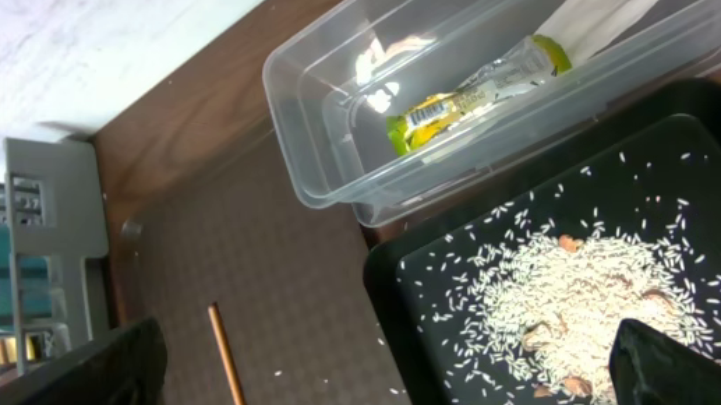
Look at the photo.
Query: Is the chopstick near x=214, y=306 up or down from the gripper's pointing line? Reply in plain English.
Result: For pointing at the chopstick near x=214, y=306, the required vertical shift in gripper coordinates is down.
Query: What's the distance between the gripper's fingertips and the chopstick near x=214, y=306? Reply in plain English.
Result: The chopstick near x=214, y=306 sits 40.7 centimeters from the gripper's fingertips.
